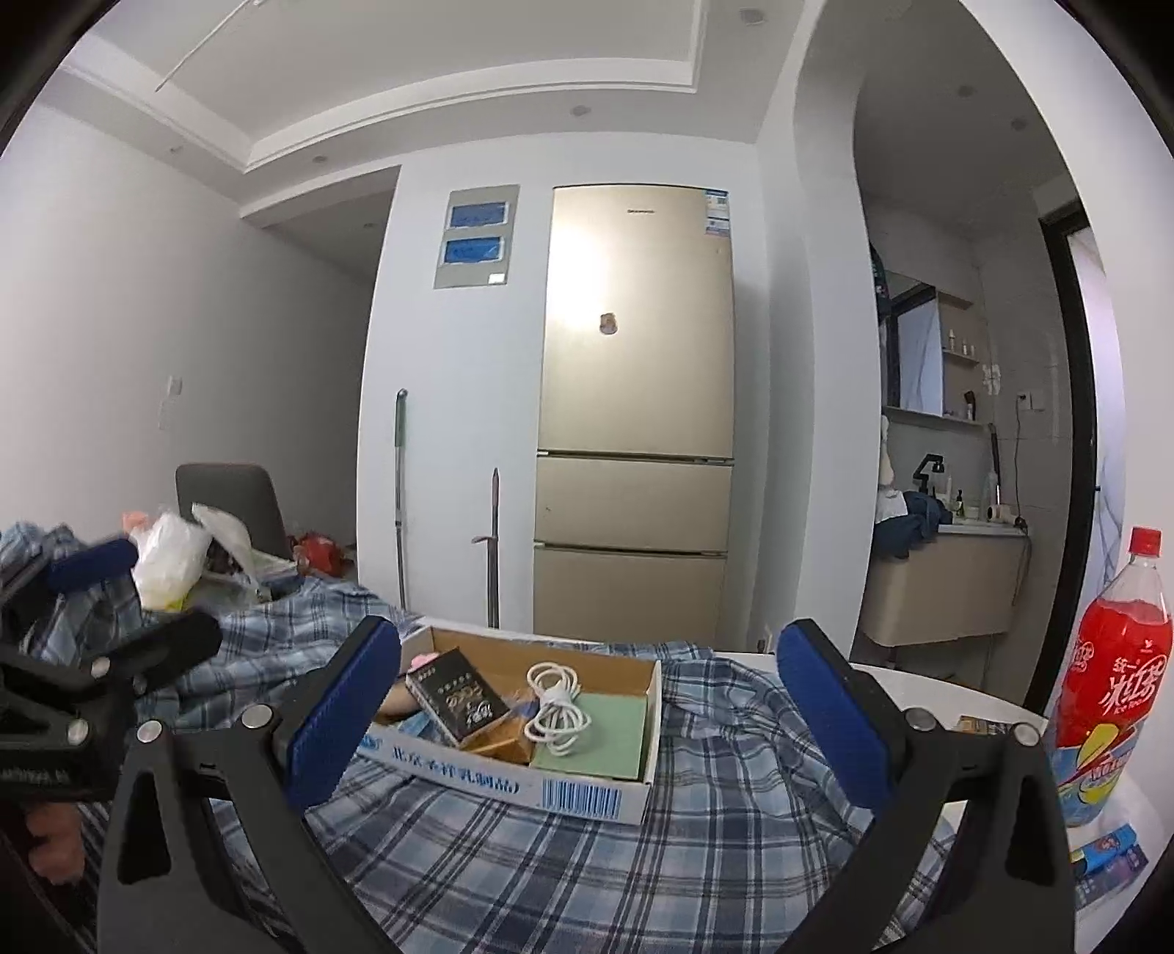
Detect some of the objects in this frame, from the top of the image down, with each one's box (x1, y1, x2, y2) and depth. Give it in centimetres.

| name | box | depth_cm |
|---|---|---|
| beige refrigerator | [534, 185, 734, 645] | 116.0 |
| gray chair | [175, 463, 292, 559] | 90.8 |
| white cardboard box | [357, 624, 662, 825] | 22.4 |
| black box | [405, 649, 510, 747] | 28.0 |
| white coiled cable | [524, 662, 591, 756] | 29.4 |

